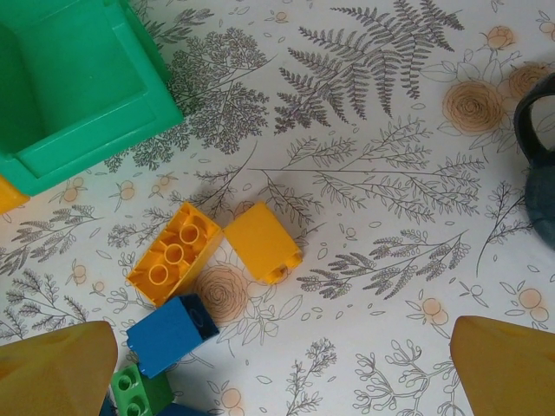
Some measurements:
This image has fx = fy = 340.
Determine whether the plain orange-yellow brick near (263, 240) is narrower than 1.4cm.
no
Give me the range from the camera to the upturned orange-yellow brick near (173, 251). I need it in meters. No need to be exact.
Its depth is about 0.22m.
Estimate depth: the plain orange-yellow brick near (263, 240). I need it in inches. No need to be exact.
Somewhere near 8in.
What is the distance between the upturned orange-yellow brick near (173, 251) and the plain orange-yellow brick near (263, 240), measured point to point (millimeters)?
My estimate is 65mm.
